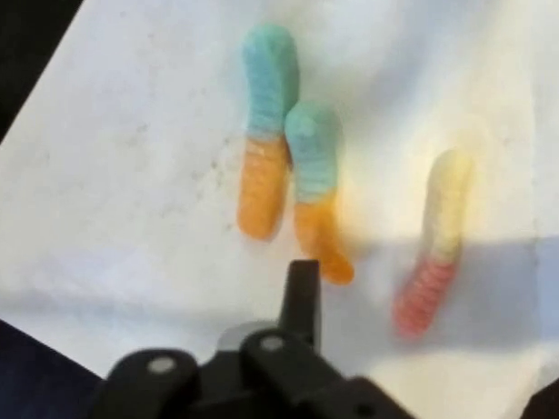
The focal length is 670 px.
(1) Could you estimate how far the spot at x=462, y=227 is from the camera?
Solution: 7.0 inches
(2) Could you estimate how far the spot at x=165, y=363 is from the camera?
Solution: 4.4 inches
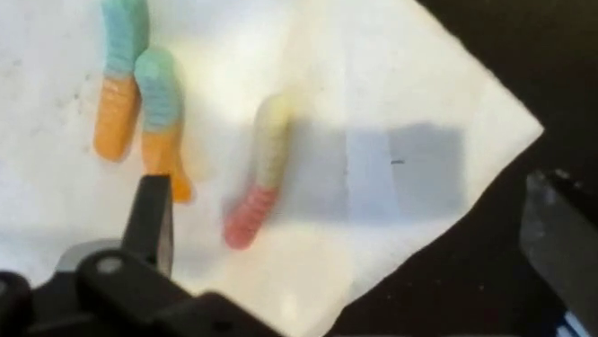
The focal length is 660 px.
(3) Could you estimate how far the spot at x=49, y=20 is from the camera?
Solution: 7.4 inches
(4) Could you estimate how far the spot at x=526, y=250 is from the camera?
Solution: 6.6 inches
